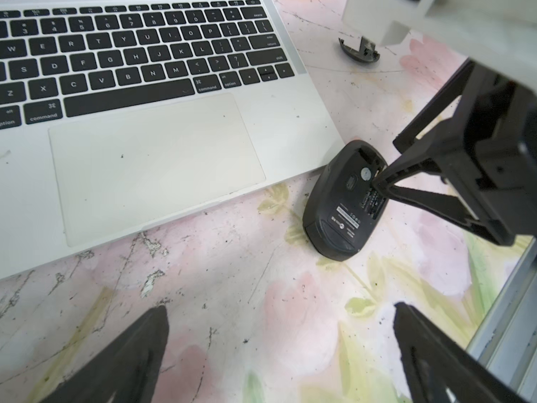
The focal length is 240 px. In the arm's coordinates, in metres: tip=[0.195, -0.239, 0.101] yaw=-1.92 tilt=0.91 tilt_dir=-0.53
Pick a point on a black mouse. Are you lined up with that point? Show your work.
Black mouse: pixel (340, 213)
Spot straight below the gripper: (253, 311)
Offset right in the picture ~ 0.059 m
Offset up in the picture ~ 0.062 m
Picture right, in the arm's axes = (cos(yaw), sin(yaw)) = (cos(-1.92), sin(-1.92)) = (-0.342, -0.940)
Picture up, in the arm's axes = (-sin(yaw), cos(yaw)) = (0.940, -0.342)
Move = offset right * picture right + offset up * picture up = 0.059 * (-0.342, -0.940) + 0.062 * (0.940, -0.342) = (0.038, -0.077) m
Goal = tip + move = (0.195, -0.239) + (0.038, -0.077) = (0.233, -0.316) m
Length of the move = sqrt(0.038**2 + (-0.077)**2) = 0.086 m
Lined up (within 0.02 m)? 0.086 >= 0.02, so no
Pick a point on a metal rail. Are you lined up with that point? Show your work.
Metal rail: pixel (522, 332)
Spot straight below the gripper: (253, 311)
Offset right in the picture ~ 0.249 m
Offset up in the picture ~ -0.020 m
Picture right, in the arm's axes = (cos(yaw), sin(yaw)) = (cos(-1.92), sin(-1.92)) = (-0.342, -0.940)
Picture up, in the arm's axes = (-sin(yaw), cos(yaw)) = (0.940, -0.342)
Move = offset right * picture right + offset up * picture up = 0.249 * (-0.342, -0.940) + (-0.020) * (0.940, -0.342) = (-0.104, -0.227) m
Goal = tip + move = (0.195, -0.239) + (-0.104, -0.227) = (0.091, -0.466) m
Length of the move = sqrt((-0.104)**2 + (-0.227)**2) = 0.250 m
Lined up (within 0.02 m)? 0.250 >= 0.02, so no
